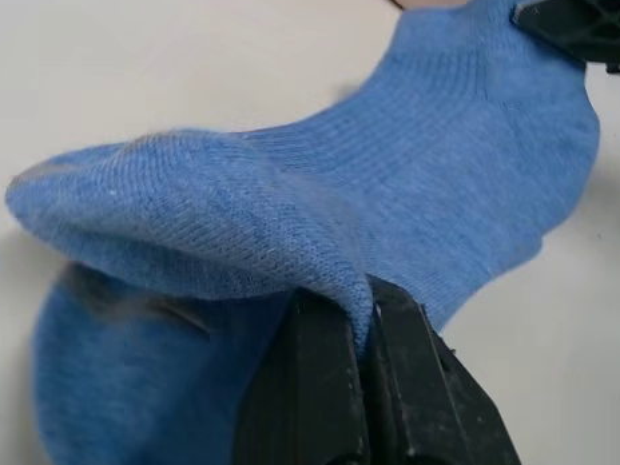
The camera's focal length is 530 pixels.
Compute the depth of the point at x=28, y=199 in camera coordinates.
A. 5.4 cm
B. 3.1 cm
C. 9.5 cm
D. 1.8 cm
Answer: C.
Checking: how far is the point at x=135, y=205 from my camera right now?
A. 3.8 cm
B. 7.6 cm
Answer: B.
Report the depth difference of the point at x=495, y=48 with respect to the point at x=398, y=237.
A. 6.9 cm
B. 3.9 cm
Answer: B.
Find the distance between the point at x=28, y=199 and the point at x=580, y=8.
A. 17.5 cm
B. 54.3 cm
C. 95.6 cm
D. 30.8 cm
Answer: A.
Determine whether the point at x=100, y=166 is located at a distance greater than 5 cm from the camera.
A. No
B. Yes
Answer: B.
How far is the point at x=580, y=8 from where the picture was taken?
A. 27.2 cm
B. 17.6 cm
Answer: B.
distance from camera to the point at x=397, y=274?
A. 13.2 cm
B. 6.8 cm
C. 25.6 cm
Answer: A.
